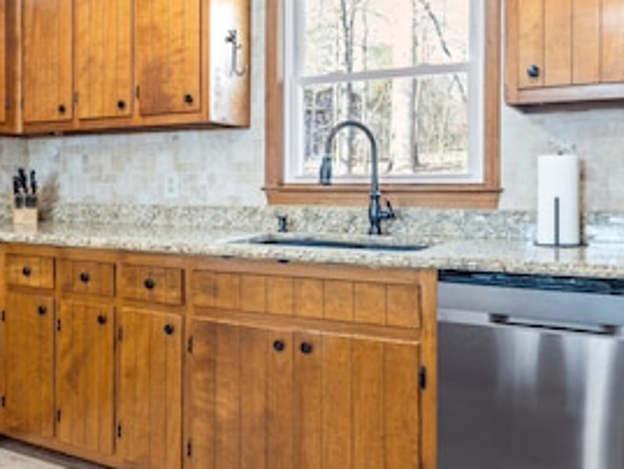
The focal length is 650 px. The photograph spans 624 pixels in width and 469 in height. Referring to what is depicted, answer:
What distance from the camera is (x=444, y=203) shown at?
99.9 inches

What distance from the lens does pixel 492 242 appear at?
234 cm

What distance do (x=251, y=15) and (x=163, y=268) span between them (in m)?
1.25

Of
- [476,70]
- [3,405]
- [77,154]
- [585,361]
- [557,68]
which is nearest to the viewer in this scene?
[585,361]

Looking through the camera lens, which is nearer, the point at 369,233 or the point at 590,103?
the point at 590,103

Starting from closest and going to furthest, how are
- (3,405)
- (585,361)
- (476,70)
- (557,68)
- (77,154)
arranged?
(585,361), (557,68), (476,70), (3,405), (77,154)

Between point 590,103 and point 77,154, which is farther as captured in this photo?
point 77,154

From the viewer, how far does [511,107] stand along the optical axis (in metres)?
2.41

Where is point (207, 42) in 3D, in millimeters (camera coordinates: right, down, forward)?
(-437, -812, 2729)

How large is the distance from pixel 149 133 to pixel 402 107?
132 centimetres

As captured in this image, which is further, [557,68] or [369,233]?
[369,233]

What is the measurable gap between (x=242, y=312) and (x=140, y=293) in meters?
0.47

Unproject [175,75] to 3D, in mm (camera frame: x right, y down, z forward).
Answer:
(-589, -694, 2817)

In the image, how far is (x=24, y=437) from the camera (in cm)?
292

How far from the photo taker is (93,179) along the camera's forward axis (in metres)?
3.49

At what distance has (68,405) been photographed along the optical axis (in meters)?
2.77

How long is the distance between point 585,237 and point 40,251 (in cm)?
216

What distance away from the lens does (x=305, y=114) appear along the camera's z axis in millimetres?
2923

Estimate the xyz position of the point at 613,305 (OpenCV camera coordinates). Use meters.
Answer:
(0.78, 0.18, 1.67)

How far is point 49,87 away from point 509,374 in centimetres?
254

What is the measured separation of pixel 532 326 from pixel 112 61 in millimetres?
2206

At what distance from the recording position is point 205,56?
2740mm

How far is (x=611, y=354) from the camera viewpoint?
1684 millimetres
